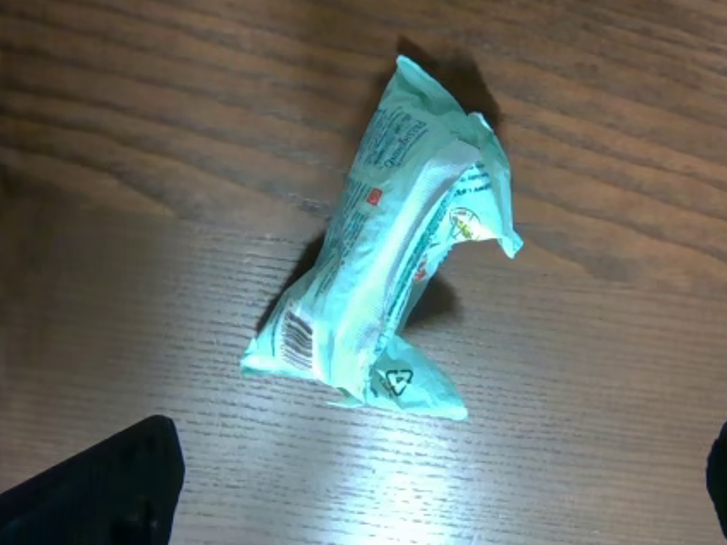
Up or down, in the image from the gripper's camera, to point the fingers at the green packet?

up

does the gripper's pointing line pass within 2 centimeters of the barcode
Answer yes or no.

No.

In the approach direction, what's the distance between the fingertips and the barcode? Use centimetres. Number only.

8.1

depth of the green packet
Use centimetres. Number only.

16.8

